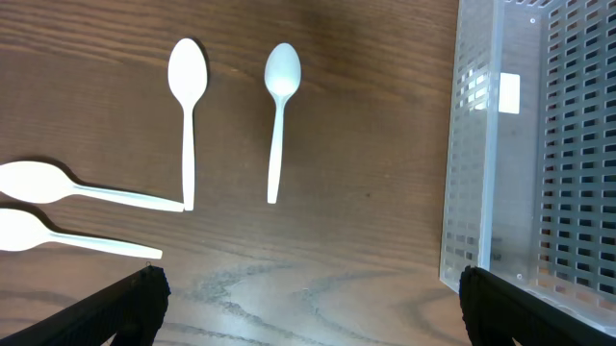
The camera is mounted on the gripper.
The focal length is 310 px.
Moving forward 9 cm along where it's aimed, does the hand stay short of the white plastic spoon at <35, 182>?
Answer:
Yes
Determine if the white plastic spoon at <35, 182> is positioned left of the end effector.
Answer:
Yes
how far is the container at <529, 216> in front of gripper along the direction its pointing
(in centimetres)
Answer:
21.6 cm
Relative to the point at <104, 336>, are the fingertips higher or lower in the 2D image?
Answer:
Higher
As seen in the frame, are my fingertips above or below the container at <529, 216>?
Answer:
Below
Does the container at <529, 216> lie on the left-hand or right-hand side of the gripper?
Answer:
Right
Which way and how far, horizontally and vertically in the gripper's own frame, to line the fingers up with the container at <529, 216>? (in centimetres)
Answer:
Right by 24.2 cm; down by 12.1 cm
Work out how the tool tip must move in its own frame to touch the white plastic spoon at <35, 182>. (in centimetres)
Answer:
Left by 26.1 cm; down by 6.4 cm; forward by 18.8 cm
